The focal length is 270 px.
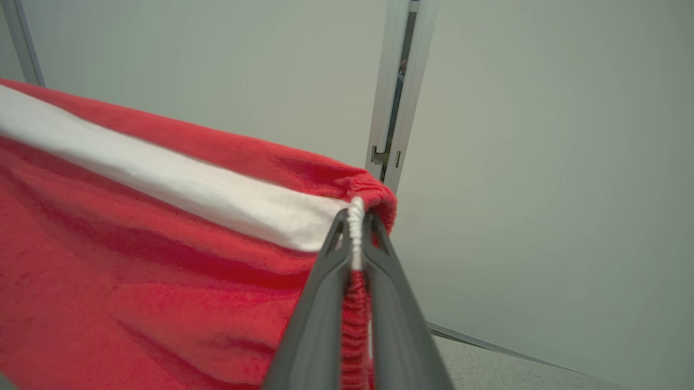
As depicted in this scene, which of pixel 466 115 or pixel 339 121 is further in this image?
pixel 339 121

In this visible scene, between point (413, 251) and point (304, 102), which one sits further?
point (413, 251)

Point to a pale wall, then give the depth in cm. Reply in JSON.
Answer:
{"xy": [541, 162], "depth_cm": 48.1}

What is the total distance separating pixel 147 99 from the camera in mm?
642

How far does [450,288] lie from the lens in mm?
640

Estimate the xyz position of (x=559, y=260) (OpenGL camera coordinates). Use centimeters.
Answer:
(43.7, -13.7, -54.2)

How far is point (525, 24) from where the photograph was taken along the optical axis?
41.0 cm

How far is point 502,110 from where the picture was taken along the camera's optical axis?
46.7cm

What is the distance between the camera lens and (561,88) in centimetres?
42.9

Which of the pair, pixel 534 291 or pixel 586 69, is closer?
pixel 586 69

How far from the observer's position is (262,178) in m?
0.15

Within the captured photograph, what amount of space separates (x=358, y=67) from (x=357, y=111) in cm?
8.0

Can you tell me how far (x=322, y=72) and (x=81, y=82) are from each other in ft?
2.20

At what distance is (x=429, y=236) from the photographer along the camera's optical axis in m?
0.60

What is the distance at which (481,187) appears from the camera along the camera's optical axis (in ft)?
1.73

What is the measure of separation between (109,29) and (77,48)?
0.13 m

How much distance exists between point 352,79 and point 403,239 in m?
0.36

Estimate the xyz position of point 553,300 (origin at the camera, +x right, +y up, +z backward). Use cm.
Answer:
(45.7, -23.6, -58.0)
